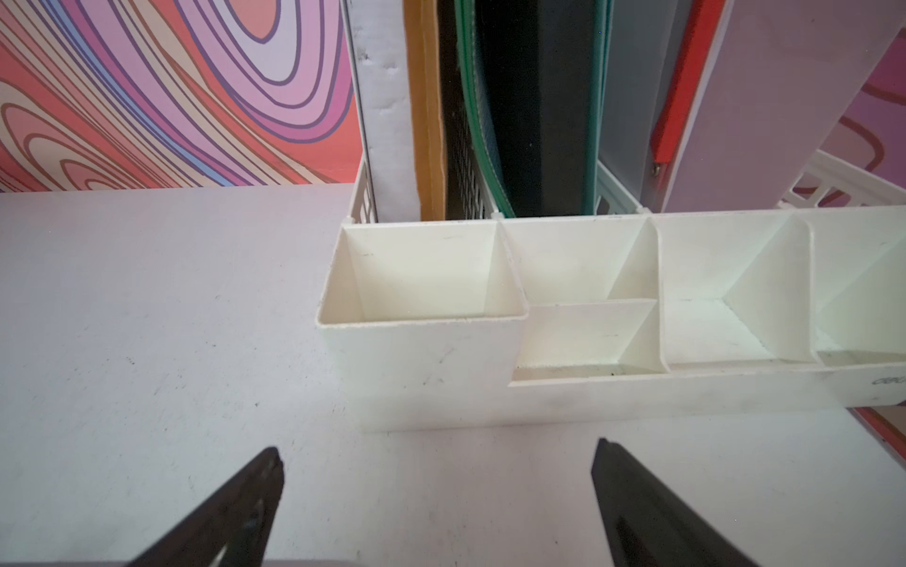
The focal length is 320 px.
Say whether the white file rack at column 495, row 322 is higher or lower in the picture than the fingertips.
Higher.
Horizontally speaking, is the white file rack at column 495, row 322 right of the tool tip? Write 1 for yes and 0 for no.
1
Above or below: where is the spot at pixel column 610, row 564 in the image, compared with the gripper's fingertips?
Below.
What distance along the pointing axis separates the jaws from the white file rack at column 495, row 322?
Approx. 0.048 metres.
